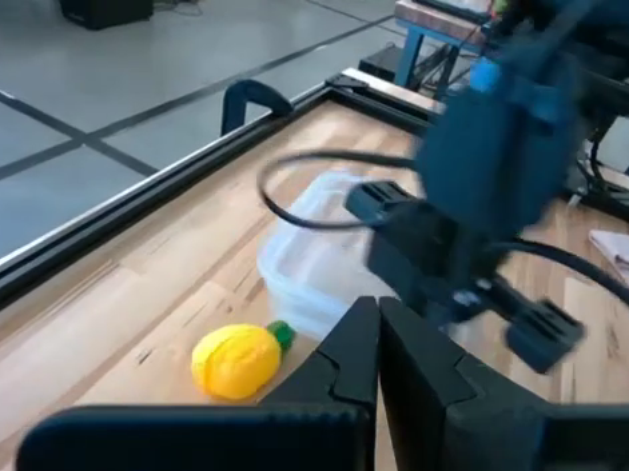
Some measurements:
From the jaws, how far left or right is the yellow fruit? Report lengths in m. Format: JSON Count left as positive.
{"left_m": 0.081}
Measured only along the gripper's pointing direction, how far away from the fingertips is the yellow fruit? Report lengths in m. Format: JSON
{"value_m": 0.141}
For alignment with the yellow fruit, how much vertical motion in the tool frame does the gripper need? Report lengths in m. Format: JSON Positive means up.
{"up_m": -0.109}
